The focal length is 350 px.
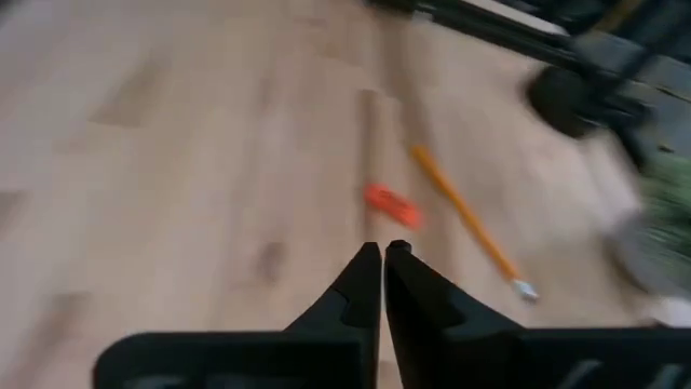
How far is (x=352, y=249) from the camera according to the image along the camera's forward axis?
266 mm

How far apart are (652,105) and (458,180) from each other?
0.473 m

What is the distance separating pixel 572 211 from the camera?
380 mm

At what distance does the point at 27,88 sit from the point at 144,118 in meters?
0.080

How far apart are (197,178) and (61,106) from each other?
0.374 ft

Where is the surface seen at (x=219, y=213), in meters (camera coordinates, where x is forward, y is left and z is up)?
(0.248, 0.094, -0.012)

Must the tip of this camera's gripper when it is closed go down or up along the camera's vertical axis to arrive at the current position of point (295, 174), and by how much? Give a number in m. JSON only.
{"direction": "up", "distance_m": 0.037}

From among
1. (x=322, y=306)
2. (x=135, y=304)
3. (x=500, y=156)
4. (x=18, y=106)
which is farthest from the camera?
(x=500, y=156)

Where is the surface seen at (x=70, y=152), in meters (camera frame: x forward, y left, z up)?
(0.238, 0.194, 0.030)

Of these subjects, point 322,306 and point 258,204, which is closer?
point 322,306

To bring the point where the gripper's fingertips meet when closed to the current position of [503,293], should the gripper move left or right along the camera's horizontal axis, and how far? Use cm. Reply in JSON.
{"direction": "right", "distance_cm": 11.3}

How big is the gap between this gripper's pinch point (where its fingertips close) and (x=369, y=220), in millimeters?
177

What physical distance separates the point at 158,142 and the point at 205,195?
0.060 meters

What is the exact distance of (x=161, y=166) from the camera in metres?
0.254

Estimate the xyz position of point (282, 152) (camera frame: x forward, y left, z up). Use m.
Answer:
(0.298, 0.060, 0.037)

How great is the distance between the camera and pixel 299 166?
0.295 meters

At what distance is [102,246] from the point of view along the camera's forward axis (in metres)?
0.210

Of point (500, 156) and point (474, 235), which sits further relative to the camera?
point (500, 156)

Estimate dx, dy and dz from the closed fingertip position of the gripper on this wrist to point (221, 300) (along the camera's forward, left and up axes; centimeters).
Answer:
(10.6, 9.1, -4.5)

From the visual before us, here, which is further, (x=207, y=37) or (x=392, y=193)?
(x=207, y=37)

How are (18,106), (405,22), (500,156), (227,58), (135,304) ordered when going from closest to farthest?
(135,304) → (18,106) → (227,58) → (500,156) → (405,22)

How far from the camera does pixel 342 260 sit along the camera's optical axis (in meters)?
0.257

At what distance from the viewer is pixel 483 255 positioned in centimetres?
30.2

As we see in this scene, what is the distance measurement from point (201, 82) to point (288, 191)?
136mm

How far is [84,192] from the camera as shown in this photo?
0.226m

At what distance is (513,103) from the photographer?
477 mm

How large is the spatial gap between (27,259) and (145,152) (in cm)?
9.6
